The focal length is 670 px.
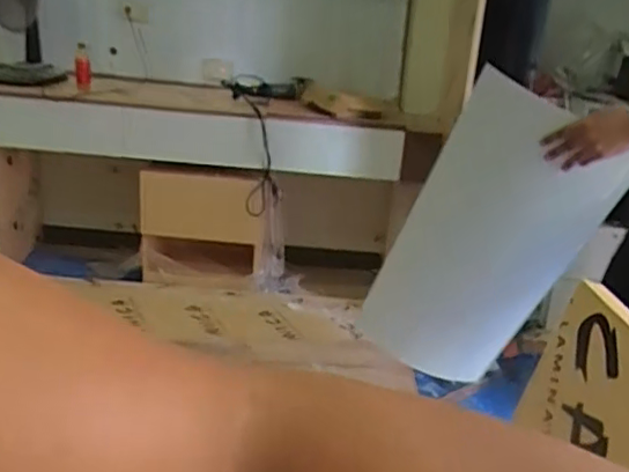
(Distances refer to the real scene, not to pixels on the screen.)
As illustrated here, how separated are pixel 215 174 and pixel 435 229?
144.6 cm

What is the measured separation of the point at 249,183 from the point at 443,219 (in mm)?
1490

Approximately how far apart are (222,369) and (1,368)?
76mm

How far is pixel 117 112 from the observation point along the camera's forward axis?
2.750 m

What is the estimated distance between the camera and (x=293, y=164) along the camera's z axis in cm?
278.0

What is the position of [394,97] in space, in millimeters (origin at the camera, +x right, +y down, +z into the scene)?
(332, -571, 2765)

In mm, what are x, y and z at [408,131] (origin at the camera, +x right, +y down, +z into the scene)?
(367, -407, 2605)

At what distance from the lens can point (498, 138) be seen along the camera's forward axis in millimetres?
1382

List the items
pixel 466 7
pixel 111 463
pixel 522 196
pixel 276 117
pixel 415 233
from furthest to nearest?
pixel 276 117
pixel 466 7
pixel 415 233
pixel 522 196
pixel 111 463

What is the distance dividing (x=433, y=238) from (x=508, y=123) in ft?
1.032

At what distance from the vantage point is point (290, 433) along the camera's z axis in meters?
0.224

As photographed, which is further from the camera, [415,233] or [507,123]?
[415,233]

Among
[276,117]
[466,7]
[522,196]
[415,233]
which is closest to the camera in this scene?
[522,196]

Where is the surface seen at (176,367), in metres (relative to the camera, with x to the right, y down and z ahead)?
(-0.046, 0.044, 0.226)

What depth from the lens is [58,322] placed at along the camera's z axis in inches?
7.88

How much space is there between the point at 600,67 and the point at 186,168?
1.626 meters

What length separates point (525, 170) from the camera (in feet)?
4.355

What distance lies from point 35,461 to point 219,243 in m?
2.799

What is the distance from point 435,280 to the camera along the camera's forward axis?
1.591 m

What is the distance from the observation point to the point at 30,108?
2.656 meters

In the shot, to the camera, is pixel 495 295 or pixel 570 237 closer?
pixel 570 237

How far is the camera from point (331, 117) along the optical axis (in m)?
2.707
